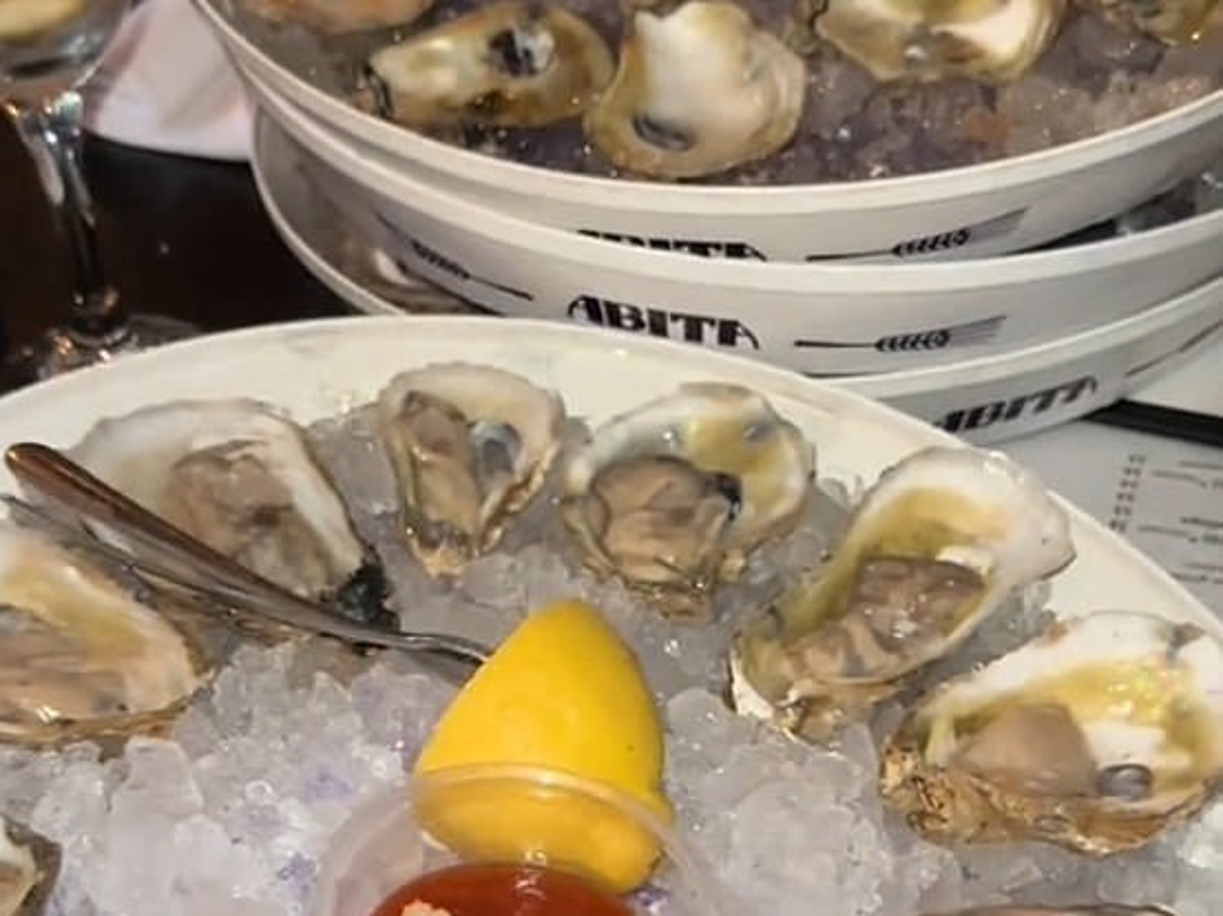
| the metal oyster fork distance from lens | 66.7 cm |
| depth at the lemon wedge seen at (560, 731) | 62.5 cm |
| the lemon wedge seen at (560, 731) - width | 4.9 cm |
